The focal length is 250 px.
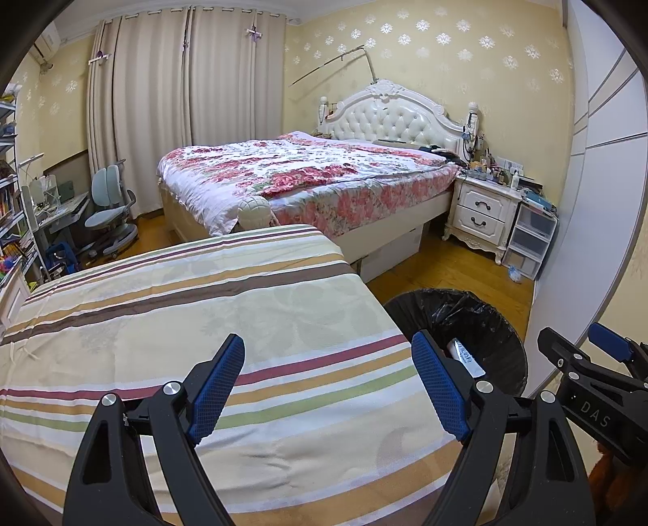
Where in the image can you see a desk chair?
(109,211)

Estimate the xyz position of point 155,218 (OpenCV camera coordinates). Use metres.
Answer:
(-1.906, -0.592, 2.228)

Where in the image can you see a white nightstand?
(482, 215)

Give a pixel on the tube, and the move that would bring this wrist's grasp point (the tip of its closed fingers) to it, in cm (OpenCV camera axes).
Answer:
(466, 356), offset (24.8, 11.6, 24.4)

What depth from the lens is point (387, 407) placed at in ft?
0.606

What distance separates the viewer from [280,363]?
22.1 cm

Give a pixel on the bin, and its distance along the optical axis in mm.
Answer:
(486, 312), 383 mm

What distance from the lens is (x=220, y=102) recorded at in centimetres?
217.4

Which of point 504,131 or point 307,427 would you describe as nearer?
point 307,427

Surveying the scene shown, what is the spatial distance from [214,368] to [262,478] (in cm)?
12.1

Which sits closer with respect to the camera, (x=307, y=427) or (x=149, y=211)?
(x=307, y=427)

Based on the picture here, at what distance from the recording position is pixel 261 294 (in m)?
0.302

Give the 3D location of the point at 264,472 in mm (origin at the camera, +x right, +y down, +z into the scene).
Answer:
(-45, 146, 132)

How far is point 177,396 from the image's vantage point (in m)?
0.062

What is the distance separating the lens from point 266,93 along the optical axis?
8.217 ft

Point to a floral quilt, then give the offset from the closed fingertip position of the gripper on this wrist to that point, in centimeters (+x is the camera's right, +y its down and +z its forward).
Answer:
[304, 170], offset (-8.5, -41.0, 73.3)

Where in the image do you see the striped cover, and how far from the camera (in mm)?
(203,308), 278 mm

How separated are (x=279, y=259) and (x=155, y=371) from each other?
0.789ft

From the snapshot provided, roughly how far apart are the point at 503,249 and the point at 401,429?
6.059 feet

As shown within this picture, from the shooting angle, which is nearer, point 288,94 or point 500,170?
point 500,170

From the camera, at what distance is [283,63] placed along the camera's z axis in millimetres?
2453

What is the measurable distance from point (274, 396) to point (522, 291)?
1751 millimetres

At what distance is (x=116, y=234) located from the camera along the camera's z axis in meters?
1.713
